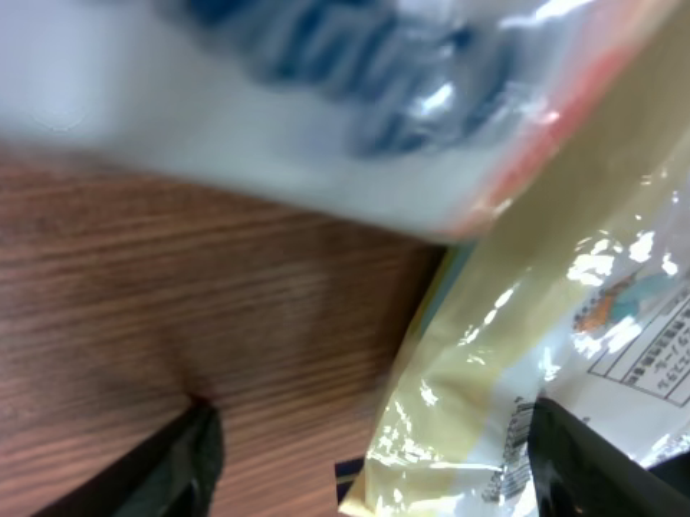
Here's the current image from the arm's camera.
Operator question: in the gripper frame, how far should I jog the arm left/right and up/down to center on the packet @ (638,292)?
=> Shift 5.9 cm right and 2.1 cm up.
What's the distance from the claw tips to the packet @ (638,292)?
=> Around 6.5 cm, I'd say.
